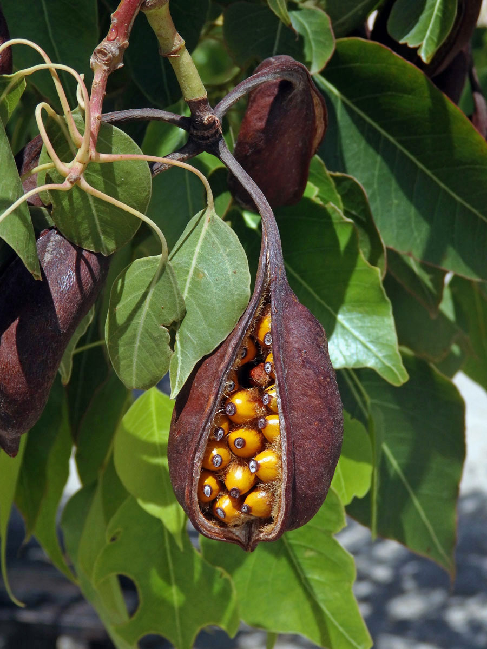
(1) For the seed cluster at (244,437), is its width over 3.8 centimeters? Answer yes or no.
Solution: No.
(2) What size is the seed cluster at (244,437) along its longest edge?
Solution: 5.0 centimeters.
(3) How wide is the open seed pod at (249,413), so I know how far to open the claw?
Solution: 3.6 centimeters.
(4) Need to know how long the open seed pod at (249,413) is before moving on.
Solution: 7.2 centimeters.
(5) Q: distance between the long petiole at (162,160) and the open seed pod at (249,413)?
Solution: 5.9 centimeters.
